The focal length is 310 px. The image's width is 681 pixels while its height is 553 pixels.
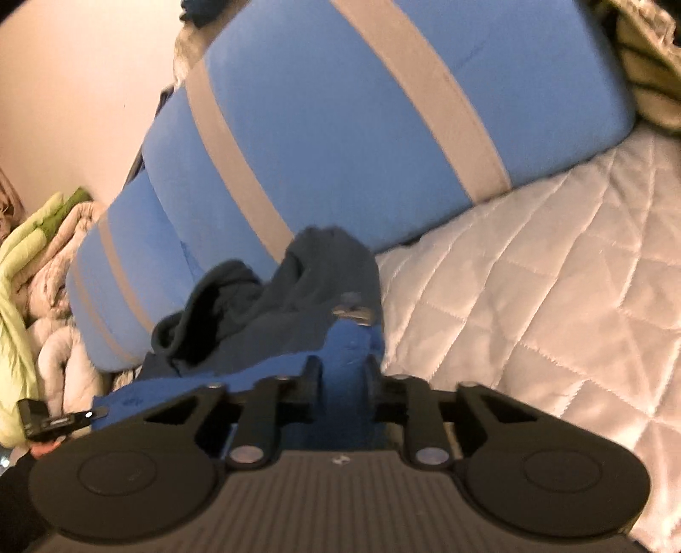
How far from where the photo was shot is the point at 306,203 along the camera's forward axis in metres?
0.316

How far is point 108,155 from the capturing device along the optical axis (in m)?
0.753

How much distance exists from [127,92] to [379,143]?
0.835 meters

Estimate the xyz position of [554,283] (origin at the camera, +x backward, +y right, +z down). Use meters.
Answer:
(-0.156, 0.128, -0.002)

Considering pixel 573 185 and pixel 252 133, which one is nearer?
pixel 573 185

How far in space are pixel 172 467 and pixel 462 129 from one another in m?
0.279

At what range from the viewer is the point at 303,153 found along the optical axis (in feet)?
0.940

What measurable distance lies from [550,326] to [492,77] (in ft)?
0.646

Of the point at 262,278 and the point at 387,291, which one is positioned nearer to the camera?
the point at 387,291

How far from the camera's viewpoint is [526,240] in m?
0.189

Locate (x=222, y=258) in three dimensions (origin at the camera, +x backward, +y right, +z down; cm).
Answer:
(-40.4, -15.6, -3.8)

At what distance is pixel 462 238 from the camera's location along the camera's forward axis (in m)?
0.232

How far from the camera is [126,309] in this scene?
0.534 meters

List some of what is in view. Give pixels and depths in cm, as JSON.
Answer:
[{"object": "dark garment", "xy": [306, 281], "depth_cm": 26.8}]

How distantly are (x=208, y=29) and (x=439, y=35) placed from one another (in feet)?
1.228

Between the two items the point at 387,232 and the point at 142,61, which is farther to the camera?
the point at 142,61

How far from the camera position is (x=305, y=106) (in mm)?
259

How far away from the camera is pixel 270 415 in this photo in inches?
2.80
